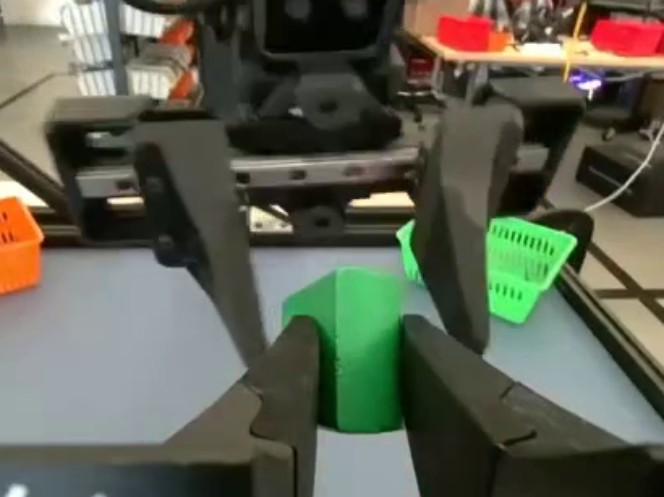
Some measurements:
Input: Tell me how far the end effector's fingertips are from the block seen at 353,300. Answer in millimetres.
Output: approximately 10 millimetres
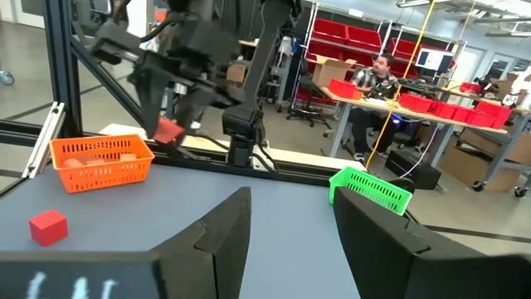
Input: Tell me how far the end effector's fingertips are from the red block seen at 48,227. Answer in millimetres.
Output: approximately 373 millimetres
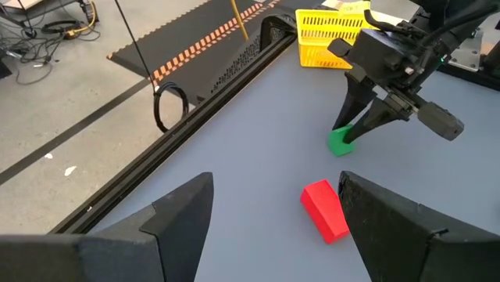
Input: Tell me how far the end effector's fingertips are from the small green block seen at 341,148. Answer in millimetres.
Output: approximately 258 millimetres
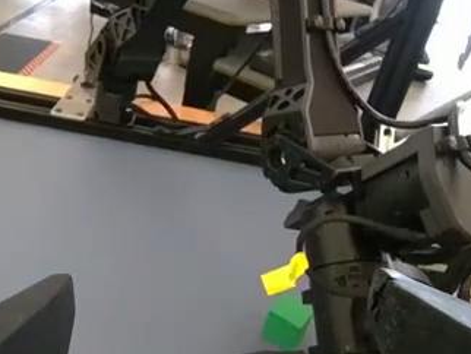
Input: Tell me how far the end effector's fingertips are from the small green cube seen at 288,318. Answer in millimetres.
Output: approximately 297 millimetres
